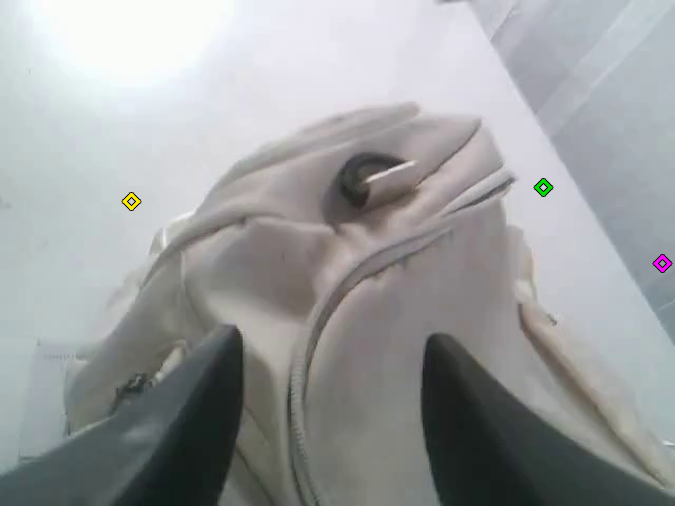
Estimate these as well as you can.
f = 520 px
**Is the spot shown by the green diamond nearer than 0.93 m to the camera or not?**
Yes.

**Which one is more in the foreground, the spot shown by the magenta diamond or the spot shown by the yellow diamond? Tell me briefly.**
The spot shown by the yellow diamond, by the look of it.

